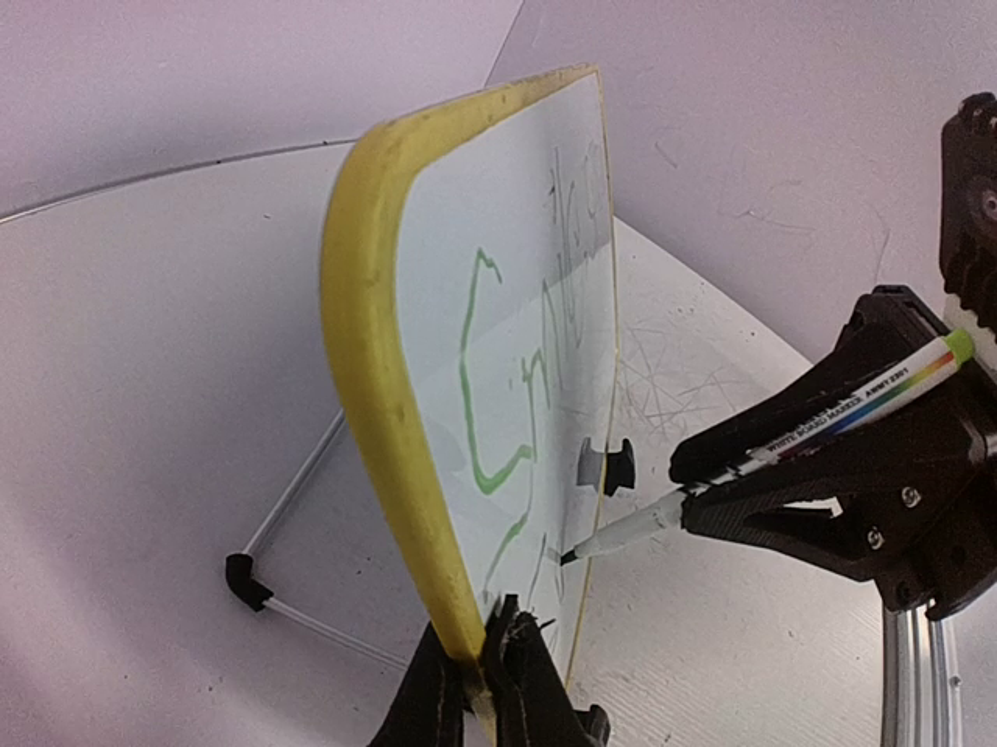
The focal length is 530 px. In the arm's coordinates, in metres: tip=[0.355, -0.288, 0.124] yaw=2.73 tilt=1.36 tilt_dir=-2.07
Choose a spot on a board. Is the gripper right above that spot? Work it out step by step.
Board: pixel (469, 260)
Where the gripper would land: (486, 632)
Offset right in the image ~ -0.027 m
Offset up in the image ~ 0.023 m
Image right, in the arm's axes = (cos(yaw), sin(yaw)) = (cos(2.73), sin(2.73)) = (-0.916, 0.400)
Image up, in the arm's axes = (-sin(yaw), cos(yaw)) = (-0.400, -0.916)
Move = offset right * image right + offset up * image up = -0.027 * (-0.916, 0.400) + 0.023 * (-0.400, -0.916) = (0.016, -0.032) m
Target = tip + move = (0.355, -0.288) + (0.016, -0.032) = (0.371, -0.320) m
Distance to move = sqrt(0.016**2 + (-0.032)**2) = 0.036 m
Lined up (within 0.02 m)? 0.036 >= 0.02, so no
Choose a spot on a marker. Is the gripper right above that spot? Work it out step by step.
Marker: pixel (940, 358)
Where the gripper would land: (486, 632)
Offset right in the image ~ 0.093 m
Offset up in the image ~ 0.039 m
Image right, in the arm's axes = (cos(yaw), sin(yaw)) = (cos(2.73), sin(2.73)) = (-0.916, 0.400)
Image up, in the arm's axes = (-sin(yaw), cos(yaw)) = (-0.400, -0.916)
Move = offset right * image right + offset up * image up = 0.093 * (-0.916, 0.400) + 0.039 * (-0.400, -0.916) = (-0.101, 0.001) m
Target = tip + move = (0.355, -0.288) + (-0.101, 0.001) = (0.254, -0.287) m
Distance to move = sqrt((-0.101)**2 + 0.001**2) = 0.101 m
Lined up (within 0.02 m)? 0.101 >= 0.02, so no
